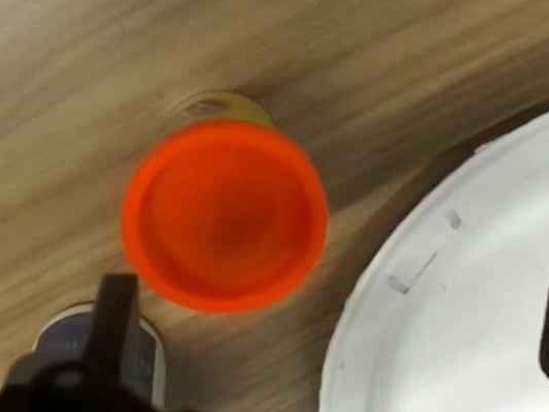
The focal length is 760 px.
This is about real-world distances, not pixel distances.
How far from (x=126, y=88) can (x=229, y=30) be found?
1.38 inches

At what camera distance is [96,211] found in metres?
0.240

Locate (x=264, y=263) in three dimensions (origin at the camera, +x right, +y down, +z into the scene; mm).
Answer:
(-3, 15, 194)

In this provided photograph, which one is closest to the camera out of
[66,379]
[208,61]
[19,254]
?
[66,379]

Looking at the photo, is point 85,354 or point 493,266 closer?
point 85,354

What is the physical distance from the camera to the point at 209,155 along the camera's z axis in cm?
18.2

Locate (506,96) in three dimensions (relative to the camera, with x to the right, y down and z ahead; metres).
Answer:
(0.069, -0.033, 0.237)

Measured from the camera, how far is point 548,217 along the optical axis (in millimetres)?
252

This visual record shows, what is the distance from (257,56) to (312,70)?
17mm

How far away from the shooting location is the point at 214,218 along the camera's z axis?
0.622 ft

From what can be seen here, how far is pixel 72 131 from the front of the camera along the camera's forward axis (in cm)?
22.8

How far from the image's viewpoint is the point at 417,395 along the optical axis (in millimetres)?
277

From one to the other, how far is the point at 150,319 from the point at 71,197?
0.169 feet

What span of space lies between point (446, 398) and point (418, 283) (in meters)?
0.059

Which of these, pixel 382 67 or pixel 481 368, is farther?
pixel 481 368

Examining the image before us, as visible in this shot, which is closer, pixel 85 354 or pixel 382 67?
pixel 85 354

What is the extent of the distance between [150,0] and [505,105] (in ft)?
0.365

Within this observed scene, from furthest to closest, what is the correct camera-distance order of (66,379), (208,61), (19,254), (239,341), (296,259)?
(239,341)
(19,254)
(208,61)
(296,259)
(66,379)

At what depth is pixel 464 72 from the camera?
232 mm

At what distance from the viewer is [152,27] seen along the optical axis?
0.217 metres

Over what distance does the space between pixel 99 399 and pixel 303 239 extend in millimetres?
91

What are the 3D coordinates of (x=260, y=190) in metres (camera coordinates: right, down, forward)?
(-0.004, -0.004, 0.187)

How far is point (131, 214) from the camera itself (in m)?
0.182
